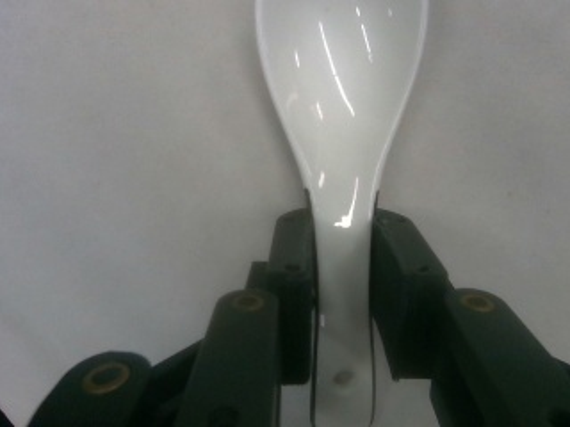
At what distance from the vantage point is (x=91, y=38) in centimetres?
11.6

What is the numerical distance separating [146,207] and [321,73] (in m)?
0.063

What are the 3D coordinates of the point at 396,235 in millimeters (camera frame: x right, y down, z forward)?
(23, 5, 78)

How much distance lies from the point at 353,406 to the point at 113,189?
88mm

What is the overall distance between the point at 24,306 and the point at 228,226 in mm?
66

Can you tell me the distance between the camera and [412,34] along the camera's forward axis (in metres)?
0.084

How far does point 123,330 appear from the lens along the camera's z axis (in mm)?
116

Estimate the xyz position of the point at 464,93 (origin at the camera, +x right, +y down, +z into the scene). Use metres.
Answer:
(0.051, -0.034, 0.107)

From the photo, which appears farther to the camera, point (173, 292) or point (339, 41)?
point (173, 292)

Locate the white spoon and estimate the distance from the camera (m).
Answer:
[342, 98], 0.086 m

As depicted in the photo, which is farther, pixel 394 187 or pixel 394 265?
pixel 394 187

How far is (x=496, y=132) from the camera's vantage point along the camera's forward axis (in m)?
0.106

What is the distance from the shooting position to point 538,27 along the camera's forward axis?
0.105m

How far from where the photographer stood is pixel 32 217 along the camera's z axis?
4.64 inches

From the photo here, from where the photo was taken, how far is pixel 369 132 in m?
0.086

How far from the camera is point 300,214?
89 mm

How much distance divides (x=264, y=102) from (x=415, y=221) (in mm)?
55
